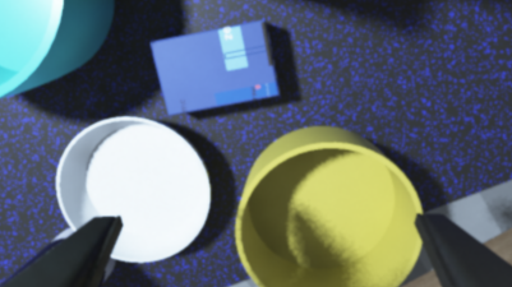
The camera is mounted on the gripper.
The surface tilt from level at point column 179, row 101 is 0 deg.
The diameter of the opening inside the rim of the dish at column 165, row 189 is 87 millimeters.
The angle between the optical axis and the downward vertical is 15 deg.
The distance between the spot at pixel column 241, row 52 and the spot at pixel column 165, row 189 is 100 millimeters.
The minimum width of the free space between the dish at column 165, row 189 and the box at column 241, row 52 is 6 millimeters.
